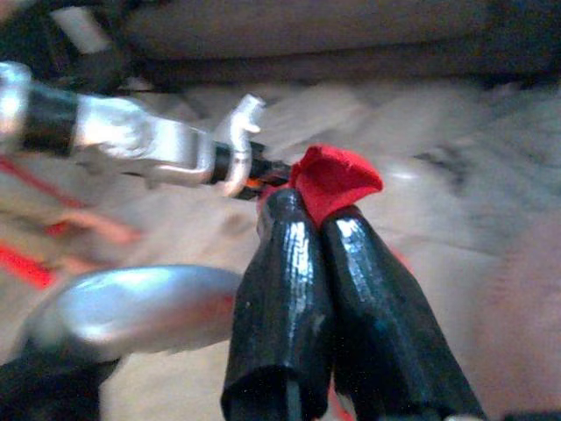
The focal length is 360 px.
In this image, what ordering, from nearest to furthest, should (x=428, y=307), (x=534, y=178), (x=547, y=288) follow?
(x=428, y=307) → (x=547, y=288) → (x=534, y=178)

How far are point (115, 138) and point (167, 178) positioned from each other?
0.250ft

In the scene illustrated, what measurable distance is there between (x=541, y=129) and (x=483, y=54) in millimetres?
272

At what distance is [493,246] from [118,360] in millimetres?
897

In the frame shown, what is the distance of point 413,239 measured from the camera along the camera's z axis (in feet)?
3.186

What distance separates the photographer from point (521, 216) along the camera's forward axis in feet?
3.013

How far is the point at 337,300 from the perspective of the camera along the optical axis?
2.41 inches

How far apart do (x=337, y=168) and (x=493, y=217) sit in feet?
3.349

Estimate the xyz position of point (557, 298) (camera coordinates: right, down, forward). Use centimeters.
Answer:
(43.8, 14.5, 55.7)

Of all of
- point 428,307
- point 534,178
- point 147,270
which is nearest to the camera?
point 428,307

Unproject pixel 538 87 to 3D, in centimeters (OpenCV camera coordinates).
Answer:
(78.6, -36.3, 107.4)

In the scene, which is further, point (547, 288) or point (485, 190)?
point (485, 190)

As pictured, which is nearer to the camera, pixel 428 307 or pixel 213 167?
pixel 428 307

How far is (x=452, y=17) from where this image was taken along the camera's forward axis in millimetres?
968

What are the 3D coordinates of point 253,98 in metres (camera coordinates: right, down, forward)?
(-0.036, -0.144, 0.473)

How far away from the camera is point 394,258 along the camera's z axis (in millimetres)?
67

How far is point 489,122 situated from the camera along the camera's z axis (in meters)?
1.077

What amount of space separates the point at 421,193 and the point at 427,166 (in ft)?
0.324

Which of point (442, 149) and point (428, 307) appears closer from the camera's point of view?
point (428, 307)

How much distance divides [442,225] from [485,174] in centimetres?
19.9

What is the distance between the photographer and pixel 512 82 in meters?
1.086

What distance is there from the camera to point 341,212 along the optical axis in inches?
2.88

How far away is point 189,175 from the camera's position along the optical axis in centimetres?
39.7
